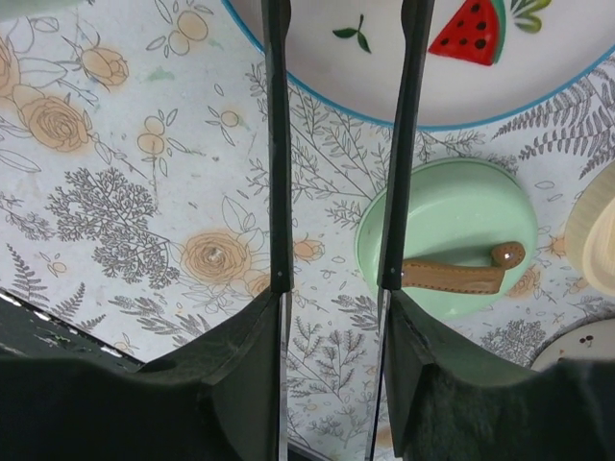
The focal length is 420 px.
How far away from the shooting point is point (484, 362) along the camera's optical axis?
0.070m

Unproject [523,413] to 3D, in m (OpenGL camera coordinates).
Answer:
(0.021, -0.018, -0.039)

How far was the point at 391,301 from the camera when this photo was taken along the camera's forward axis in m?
0.115

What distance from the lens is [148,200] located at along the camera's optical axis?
0.232 m

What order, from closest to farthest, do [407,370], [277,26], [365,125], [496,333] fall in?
[407,370]
[277,26]
[365,125]
[496,333]

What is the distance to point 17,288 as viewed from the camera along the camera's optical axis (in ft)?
0.856

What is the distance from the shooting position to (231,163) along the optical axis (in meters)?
0.222

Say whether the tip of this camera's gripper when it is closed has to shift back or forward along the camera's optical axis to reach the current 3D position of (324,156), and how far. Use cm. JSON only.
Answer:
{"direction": "forward", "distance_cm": 7.3}

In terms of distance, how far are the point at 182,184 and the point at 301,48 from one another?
0.315ft

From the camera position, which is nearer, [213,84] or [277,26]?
[277,26]

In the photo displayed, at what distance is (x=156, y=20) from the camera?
18.3 cm

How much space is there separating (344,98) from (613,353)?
270 mm

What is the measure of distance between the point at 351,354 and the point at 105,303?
174mm

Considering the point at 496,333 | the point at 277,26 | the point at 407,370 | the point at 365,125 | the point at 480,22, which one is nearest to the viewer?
the point at 407,370

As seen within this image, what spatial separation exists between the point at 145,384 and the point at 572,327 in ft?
1.179

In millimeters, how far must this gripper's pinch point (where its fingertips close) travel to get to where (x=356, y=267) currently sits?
120

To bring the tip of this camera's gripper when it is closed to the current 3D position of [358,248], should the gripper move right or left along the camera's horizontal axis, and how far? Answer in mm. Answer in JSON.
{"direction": "right", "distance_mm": 22}

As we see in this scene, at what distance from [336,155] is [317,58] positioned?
5.4cm

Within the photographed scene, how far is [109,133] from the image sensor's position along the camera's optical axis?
0.210 metres

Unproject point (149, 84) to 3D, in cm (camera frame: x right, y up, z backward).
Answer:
(-7.3, 6.8, -19.7)

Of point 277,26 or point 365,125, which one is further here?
point 365,125

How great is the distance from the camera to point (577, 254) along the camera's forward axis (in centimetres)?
25.3

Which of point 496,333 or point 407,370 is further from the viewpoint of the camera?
point 496,333

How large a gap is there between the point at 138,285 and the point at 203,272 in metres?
0.042

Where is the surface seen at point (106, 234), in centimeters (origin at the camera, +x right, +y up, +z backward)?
(-11.3, -0.2, -24.2)

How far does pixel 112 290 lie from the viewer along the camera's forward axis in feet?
0.873

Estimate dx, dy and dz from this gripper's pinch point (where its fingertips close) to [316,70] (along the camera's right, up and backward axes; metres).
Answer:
(-0.005, 0.090, -0.035)
